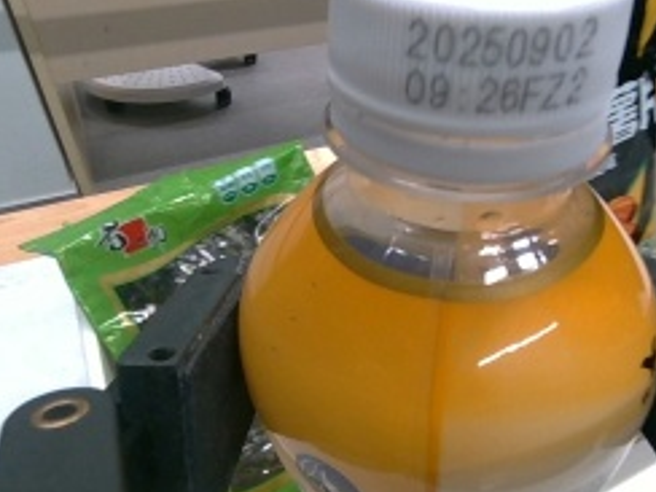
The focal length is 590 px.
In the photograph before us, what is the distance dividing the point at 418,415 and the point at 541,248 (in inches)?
0.91

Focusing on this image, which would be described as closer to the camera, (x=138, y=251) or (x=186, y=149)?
(x=138, y=251)

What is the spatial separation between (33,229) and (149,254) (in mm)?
238

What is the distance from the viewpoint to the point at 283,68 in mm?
2117

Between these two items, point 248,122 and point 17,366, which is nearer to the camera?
point 17,366

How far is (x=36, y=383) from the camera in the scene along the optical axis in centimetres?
28.6

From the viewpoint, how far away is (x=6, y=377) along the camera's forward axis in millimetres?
290

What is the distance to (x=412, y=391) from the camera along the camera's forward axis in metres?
0.061

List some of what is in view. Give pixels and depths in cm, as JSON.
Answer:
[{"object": "bottle", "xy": [453, 342], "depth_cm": 6.1}]

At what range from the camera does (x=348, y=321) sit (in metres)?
0.065

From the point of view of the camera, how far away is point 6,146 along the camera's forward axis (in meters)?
1.295

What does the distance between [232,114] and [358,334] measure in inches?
73.05

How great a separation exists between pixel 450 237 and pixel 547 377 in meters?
0.018

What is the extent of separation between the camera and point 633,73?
0.222 meters

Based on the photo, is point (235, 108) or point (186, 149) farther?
point (235, 108)

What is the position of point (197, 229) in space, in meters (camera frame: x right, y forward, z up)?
(-0.049, 0.227, 0.006)

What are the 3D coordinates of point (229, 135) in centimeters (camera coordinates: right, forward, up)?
(-28.3, 174.9, 32.2)

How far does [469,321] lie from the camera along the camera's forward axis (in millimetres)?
61
